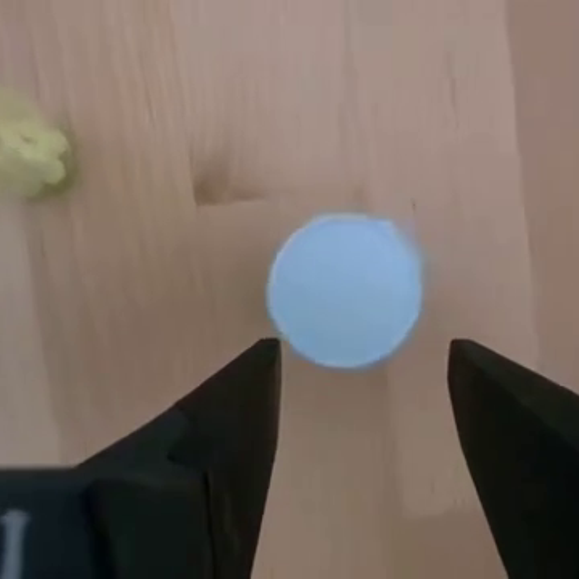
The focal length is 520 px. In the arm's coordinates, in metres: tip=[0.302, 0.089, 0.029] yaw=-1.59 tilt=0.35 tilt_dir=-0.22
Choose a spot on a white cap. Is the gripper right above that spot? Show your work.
White cap: pixel (344, 275)
Going straight down, the gripper lands at: (344, 356)
Offset right in the picture ≈ -0.007 m
Offset up in the picture ≈ 0.022 m
Picture right, in the arm's axes = (cos(yaw), sin(yaw)) = (cos(-1.59), sin(-1.59)) = (-0.019, -1.000)
Picture up, in the arm's axes = (-sin(yaw), cos(yaw)) = (1.000, -0.019)
Move = offset right * picture right + offset up * picture up = -0.007 * (-0.019, -1.000) + 0.022 * (1.000, -0.019) = (0.022, 0.007) m
Target = tip + move = (0.302, 0.089) + (0.022, 0.007) = (0.324, 0.096) m
Length of the move = sqrt(0.022^2 + 0.007^2) = 0.023 m
Lined up (within 0.02 m)? 0.023 >= 0.02, so no
